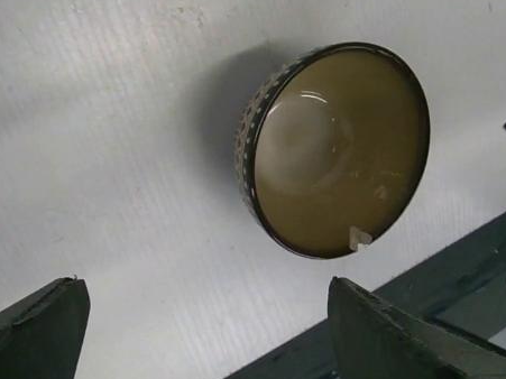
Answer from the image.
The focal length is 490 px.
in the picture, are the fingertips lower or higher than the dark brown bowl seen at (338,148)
lower
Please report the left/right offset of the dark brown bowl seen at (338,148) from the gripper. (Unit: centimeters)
right 7.8 cm
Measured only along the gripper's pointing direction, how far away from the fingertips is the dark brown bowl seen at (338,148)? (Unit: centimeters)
14.7 cm
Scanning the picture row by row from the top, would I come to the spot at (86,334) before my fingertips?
no
